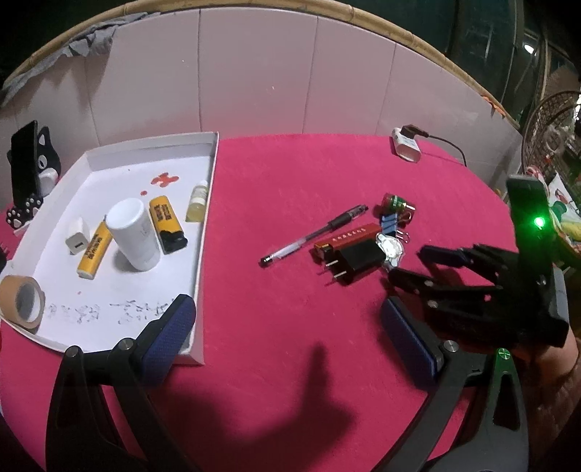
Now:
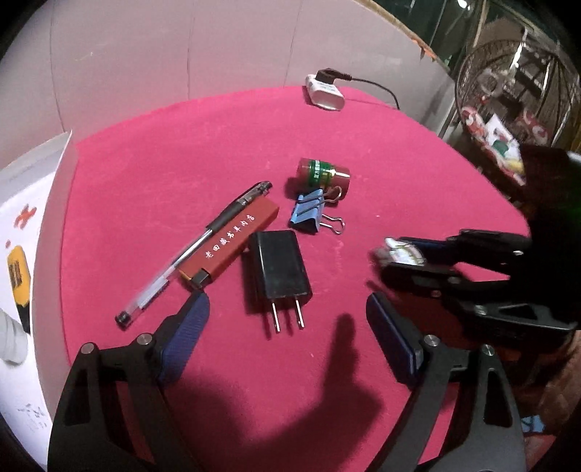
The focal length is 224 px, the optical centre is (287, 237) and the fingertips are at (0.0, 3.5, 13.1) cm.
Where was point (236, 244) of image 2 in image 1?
[353, 238]
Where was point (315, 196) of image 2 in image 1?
[392, 218]
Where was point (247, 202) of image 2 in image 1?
[353, 215]
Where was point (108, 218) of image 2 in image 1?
[251, 201]
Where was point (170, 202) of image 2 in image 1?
[298, 202]
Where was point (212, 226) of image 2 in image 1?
[331, 224]
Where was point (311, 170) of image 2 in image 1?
[391, 201]
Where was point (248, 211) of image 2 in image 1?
[359, 224]
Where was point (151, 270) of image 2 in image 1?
[287, 238]
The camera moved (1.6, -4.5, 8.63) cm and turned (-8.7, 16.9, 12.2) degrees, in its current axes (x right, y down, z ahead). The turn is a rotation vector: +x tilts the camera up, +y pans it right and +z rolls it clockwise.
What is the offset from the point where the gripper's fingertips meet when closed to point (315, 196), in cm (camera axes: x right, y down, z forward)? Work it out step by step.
Match in image 1: (392, 218)
Lens distortion: too large to triangulate
Estimated depth ≈ 16.1 cm
Right of the camera = (x - centre x) × depth / focal length = (315 - 287) × 16.1 / 224 = 2.0 cm
Down from the camera = (y - centre y) × depth / focal length = (196 - 237) × 16.1 / 224 = -2.9 cm
Offset = (right, down, depth) - fingertips = (2.0, -2.9, 16.1) - (0.0, 3.5, 13.1) = (2.0, -6.4, 3.0) cm
Between the fingers? no
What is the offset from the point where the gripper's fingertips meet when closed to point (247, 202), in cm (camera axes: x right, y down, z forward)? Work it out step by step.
Match in image 1: (353, 215)
Lens distortion: small
Without the rotation = (353, 215) rotated by (8.7, -16.9, -12.2) degrees = (277, 175)
Shift in x = 277 - 247 = 30 px
Pixels from centre = 277 - 287 = -10 px
Depth = (focal length × move right - pixels from centre × move ahead) / shift = (224 × 1.6 - (-10) × 8.63) / 30 = (358.4 - (-86.3)) / 30 = 444.7 / 30 = 14.8 cm
Right of the camera = (x - centre x) × depth / focal length = (247 - 287) × 14.8 / 224 = -2.6 cm
Down from the camera = (y - centre y) × depth / focal length = (202 - 237) × 14.8 / 224 = -2.3 cm
Offset = (right, down, depth) - fingertips = (-2.6, -2.3, 14.8) - (0.0, 3.5, 13.1) = (-2.6, -5.8, 1.7) cm
Between the fingers? no
